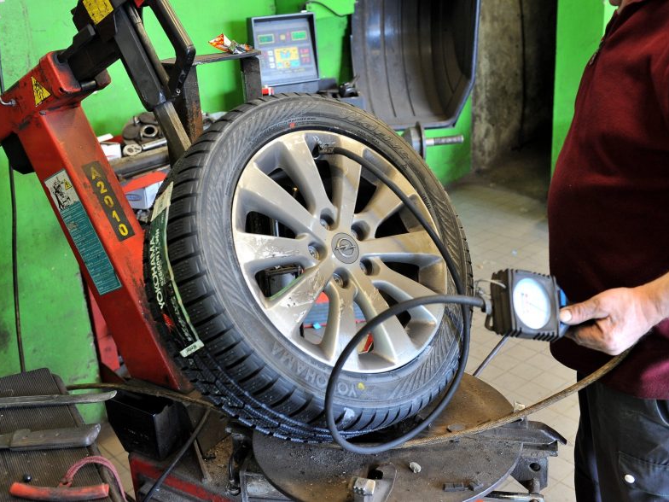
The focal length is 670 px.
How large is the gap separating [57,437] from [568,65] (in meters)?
3.89

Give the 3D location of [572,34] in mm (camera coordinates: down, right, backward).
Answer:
(-1338, 1469, -4186)

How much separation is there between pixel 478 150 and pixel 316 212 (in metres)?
4.05

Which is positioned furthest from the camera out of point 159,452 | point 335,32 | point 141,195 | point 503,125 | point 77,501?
point 503,125

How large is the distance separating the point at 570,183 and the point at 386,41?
2.78 m

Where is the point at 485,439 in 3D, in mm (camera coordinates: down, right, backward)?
(371, 297, -1331)

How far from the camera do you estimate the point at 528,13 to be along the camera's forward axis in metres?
5.11

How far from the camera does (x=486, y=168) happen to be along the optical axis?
5345mm

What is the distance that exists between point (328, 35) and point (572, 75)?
159 centimetres

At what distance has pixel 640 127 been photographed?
1238mm

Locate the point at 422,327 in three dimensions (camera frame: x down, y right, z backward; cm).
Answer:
(16, 18, -141)

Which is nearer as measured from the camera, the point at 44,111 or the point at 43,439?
the point at 43,439

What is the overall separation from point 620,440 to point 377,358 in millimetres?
534

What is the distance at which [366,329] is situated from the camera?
1.05 m

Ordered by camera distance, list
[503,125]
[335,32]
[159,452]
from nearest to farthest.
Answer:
[159,452]
[335,32]
[503,125]

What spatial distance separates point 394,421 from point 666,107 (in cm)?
74

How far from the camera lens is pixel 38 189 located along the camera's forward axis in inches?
89.0

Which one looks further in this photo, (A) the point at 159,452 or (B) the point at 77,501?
(A) the point at 159,452

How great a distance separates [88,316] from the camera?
2.51 meters

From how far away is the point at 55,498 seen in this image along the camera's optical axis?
1138 millimetres

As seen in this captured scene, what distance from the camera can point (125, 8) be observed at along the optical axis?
1387mm

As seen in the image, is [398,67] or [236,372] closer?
[236,372]

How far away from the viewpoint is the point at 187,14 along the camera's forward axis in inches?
114
